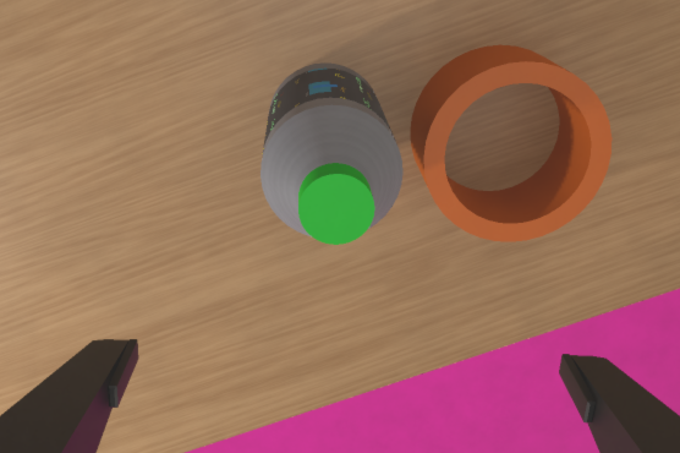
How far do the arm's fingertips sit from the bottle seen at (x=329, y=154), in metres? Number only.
0.133

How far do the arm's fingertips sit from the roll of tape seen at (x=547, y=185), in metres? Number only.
0.263

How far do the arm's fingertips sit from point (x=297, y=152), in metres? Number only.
0.140

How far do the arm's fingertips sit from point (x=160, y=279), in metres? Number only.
0.288

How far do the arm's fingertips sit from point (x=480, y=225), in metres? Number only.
0.223

